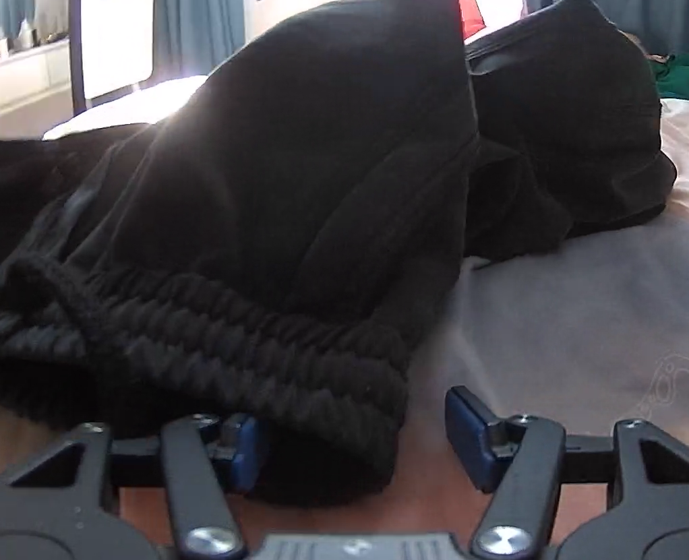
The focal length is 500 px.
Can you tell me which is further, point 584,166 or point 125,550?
point 584,166

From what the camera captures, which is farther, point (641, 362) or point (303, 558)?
point (641, 362)

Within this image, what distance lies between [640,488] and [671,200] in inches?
15.05

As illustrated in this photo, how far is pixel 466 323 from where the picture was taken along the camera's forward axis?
23.8 centimetres

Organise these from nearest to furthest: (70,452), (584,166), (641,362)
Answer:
(70,452)
(641,362)
(584,166)

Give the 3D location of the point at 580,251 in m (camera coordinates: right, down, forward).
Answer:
(0.147, -0.018, 0.290)

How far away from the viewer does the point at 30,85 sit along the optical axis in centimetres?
118.8

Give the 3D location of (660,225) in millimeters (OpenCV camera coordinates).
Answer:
(231, -40, 316)

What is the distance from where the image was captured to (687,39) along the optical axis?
1292 millimetres

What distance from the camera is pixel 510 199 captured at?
26.8cm

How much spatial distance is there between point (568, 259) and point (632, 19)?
1559 mm

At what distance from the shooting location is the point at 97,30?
1116 millimetres

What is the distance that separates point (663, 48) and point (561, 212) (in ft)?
5.244

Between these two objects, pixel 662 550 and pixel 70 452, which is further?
pixel 70 452

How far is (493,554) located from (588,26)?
303 mm

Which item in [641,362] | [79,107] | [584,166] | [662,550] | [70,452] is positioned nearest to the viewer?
[662,550]

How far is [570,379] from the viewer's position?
20.1 centimetres

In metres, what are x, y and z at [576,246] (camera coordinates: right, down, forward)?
(0.147, -0.022, 0.294)

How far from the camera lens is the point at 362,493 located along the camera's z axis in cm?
15.7

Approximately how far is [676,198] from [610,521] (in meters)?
0.400

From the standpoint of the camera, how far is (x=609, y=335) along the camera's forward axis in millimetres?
223

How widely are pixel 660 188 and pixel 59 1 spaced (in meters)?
2.272

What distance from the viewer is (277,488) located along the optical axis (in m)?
0.156
